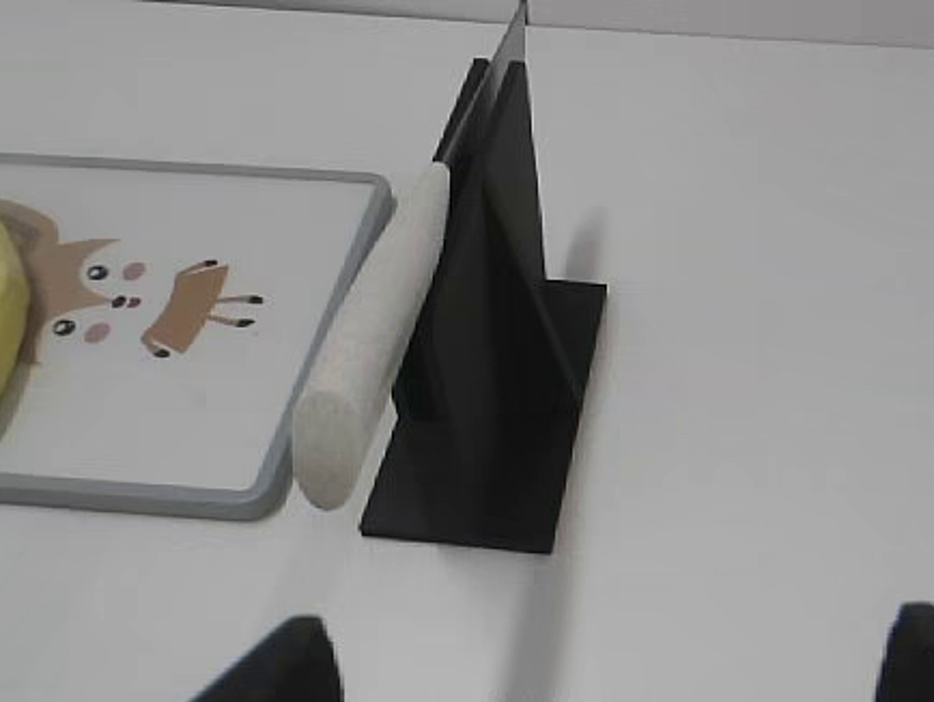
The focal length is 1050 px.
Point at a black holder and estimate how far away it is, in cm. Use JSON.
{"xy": [502, 345], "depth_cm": 41.1}
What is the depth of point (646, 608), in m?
0.395
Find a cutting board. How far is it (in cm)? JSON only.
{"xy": [186, 281], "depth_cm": 50.3}
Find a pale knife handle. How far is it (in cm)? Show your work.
Location: (345, 397)
Opposite edges: (334, 317), (404, 344)
Span in the image = sqrt((404 - 334)^2 + (344 - 317)^2) = 75 px
Real span ≈ 2.0 cm
Depth = focal length * real span / span in the image = 1050 * 2.0 / 75 = 28.0 cm
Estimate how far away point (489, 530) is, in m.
0.413
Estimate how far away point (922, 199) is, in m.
0.542
